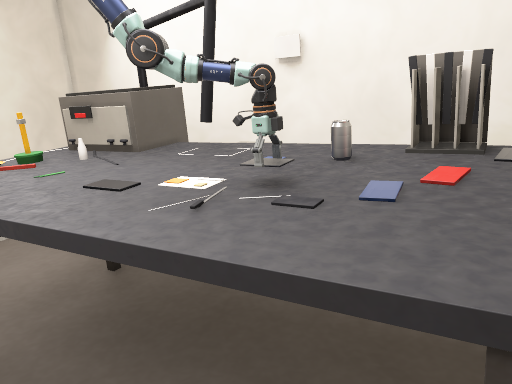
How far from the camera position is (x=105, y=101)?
6.480 feet

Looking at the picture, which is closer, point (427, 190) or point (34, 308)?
point (427, 190)

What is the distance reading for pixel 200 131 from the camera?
3192 millimetres

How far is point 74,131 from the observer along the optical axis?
6.996 feet

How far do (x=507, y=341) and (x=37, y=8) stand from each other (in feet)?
13.217

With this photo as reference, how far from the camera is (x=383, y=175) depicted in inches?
46.09

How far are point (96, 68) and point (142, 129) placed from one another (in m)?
1.979

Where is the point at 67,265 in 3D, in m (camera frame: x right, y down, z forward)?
(-1.247, 0.486, 2.774)

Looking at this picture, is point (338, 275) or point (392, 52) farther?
point (392, 52)

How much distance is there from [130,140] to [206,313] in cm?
91.0

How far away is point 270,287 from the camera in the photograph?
26.28 inches

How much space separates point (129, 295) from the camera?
2.304m

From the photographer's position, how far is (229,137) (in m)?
3.069

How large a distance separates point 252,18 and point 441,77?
1630mm

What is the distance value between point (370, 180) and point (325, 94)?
5.226ft

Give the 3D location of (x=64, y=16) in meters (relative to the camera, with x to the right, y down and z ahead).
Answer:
(-1.651, -1.513, 3.615)

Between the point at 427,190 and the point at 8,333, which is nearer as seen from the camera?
the point at 427,190

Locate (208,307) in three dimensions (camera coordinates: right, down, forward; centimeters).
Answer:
(-24.0, 58.3, 211.4)

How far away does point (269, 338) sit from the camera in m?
1.824

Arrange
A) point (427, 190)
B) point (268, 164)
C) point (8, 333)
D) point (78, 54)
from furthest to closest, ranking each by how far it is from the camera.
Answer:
1. point (78, 54)
2. point (8, 333)
3. point (268, 164)
4. point (427, 190)

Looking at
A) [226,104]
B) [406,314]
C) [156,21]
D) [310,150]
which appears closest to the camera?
[406,314]

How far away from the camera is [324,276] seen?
0.623m

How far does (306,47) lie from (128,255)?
2112mm
